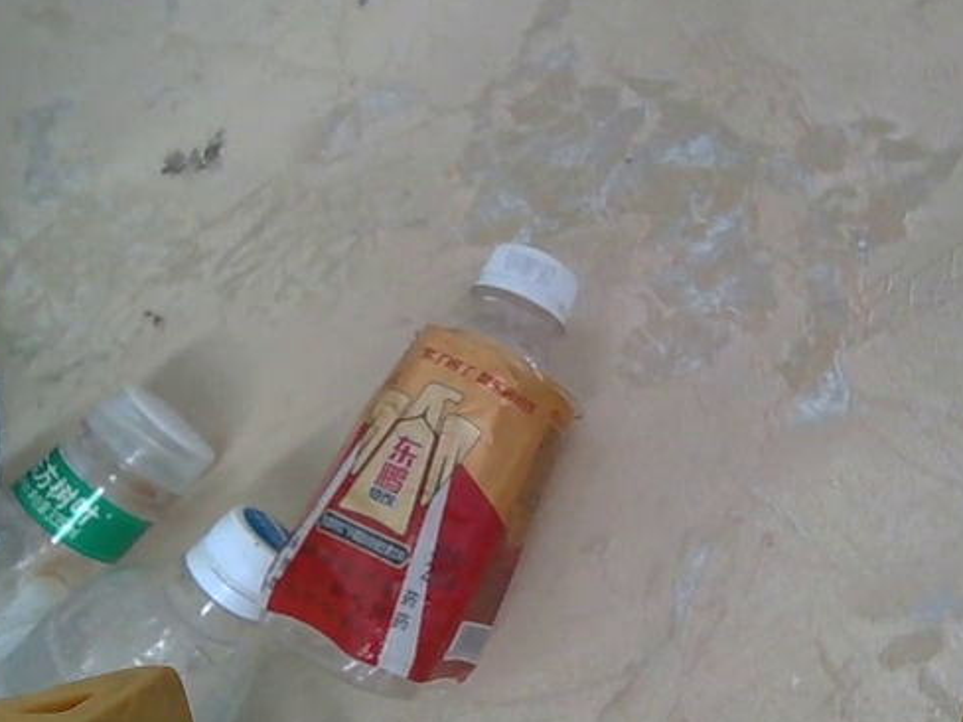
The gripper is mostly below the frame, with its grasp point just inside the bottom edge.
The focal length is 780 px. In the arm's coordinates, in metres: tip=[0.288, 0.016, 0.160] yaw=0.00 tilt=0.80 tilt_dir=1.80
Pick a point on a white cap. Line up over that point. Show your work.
White cap: at (229, 561)
Spot straight below the gripper: (688, 688)
Offset right in the picture: about -0.126 m
Offset up in the picture: about 0.034 m
Picture right, in the arm's axes = (cos(yaw), sin(yaw)) = (cos(0.00), sin(0.00)) = (1.000, 0.000)
Picture up, in the arm's axes = (-sin(yaw), cos(yaw)) = (0.000, 1.000)
Move = offset right * picture right + offset up * picture up = -0.126 * (1.000, 0.000) + 0.034 * (0.000, 1.000) = (-0.126, 0.034) m
New position = tip + move = (0.288, 0.016) + (-0.126, 0.034) = (0.162, 0.050) m
Length of the move = sqrt((-0.126)^2 + 0.034^2) = 0.131 m
Lined up to begin with (within 0.02 m)? 0.131 >= 0.02, so no
